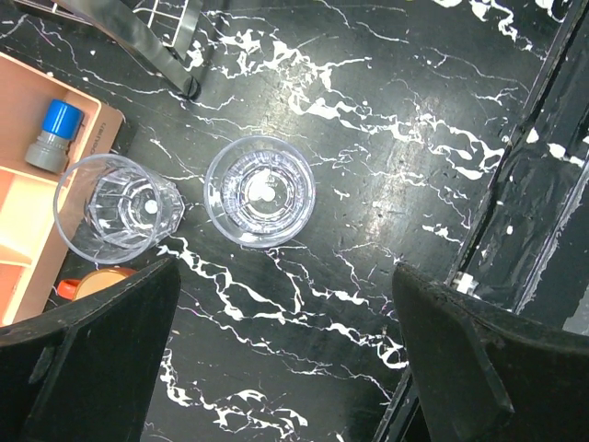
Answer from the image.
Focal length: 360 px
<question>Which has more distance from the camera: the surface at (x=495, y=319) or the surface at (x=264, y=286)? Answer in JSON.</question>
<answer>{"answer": "surface at (x=264, y=286)"}</answer>
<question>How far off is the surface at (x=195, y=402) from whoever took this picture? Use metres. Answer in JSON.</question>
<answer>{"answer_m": 0.372}</answer>
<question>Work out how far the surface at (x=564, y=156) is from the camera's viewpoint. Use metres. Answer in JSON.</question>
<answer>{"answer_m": 0.352}</answer>
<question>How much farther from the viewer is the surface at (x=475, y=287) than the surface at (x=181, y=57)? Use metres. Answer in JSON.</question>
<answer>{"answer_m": 0.066}</answer>
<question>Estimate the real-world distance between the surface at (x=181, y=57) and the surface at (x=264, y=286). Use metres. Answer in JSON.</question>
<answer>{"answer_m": 0.221}</answer>
